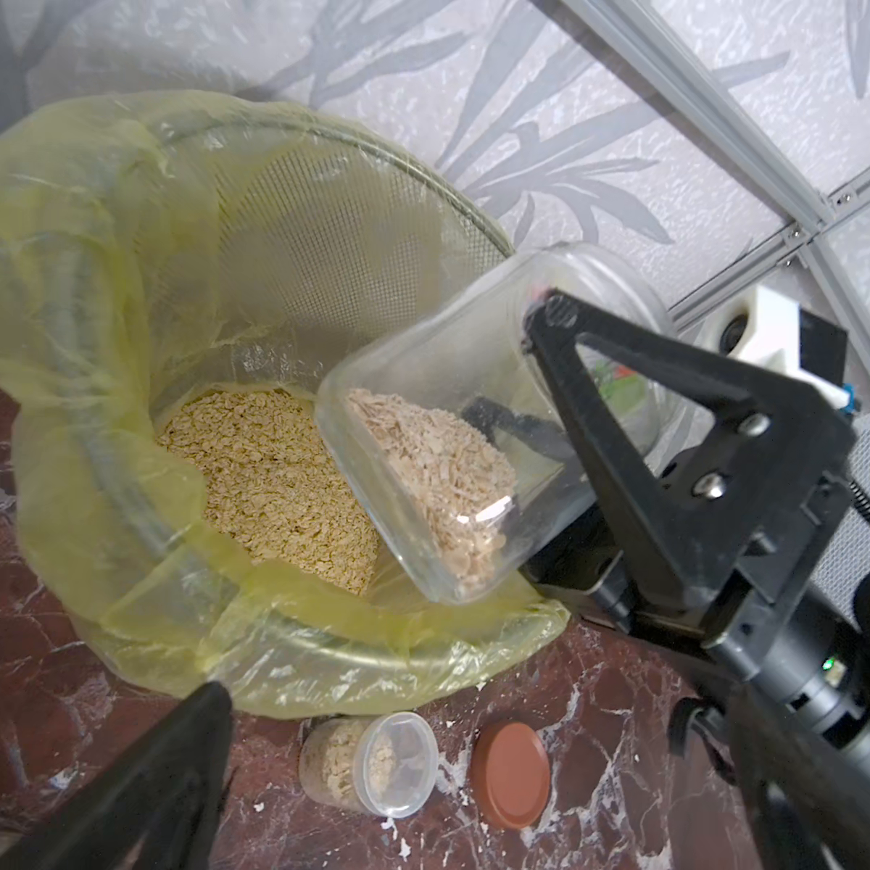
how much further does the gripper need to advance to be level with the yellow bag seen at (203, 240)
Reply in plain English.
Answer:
Around 209 mm forward.
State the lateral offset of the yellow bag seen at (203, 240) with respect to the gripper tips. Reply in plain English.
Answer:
Around 147 mm to the left.
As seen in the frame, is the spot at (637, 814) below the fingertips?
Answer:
Yes.
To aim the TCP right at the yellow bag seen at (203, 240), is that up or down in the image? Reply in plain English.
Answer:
That's a move up.
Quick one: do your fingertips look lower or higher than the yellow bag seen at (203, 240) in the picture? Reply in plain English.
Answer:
The fingertips are lower in the picture.
